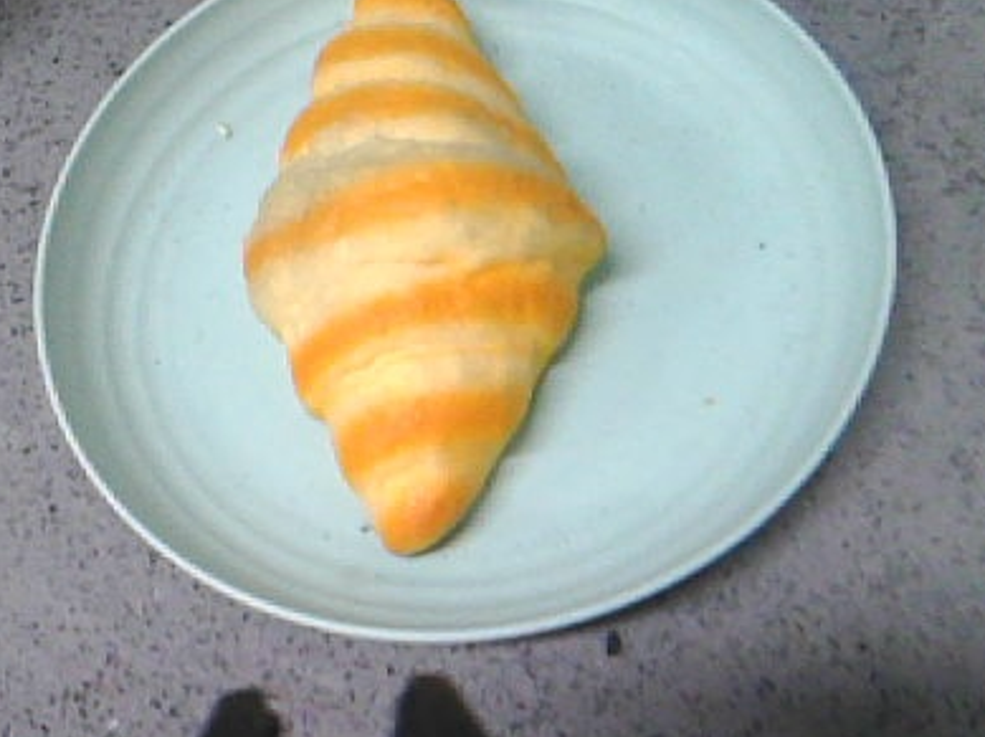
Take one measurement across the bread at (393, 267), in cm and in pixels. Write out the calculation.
True size ≈ 7.6 cm
Edge pixels: (282, 340), (558, 160)
Size in pixels = sqrt((558 - 282)^2 + (340 - 160)^2) = 330 px
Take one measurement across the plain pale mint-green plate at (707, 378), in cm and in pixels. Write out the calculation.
True size ≈ 19.7 cm
Edge pixels: (39, 277), (892, 277)
Size in pixels = 892 - 39 = 853 px
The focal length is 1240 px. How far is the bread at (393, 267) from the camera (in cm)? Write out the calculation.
Depth = focal length * true size / size in pixels = 1240 * 7.6 / 330 = 28.6 cm
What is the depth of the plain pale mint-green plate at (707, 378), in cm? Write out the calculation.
Depth = focal length * true size / size in pixels = 1240 * 19.7 / 853 = 28.6 cm
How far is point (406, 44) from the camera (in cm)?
30.6
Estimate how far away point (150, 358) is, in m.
0.320
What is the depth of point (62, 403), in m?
0.293
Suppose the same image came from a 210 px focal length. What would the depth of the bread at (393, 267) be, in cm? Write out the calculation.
Depth = focal length * true size / size in pixels = 210 * 7.6 / 330 = 4.8 cm
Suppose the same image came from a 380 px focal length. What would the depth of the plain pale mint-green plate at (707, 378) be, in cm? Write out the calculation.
Depth = focal length * true size / size in pixels = 380 * 19.7 / 853 = 8.8 cm
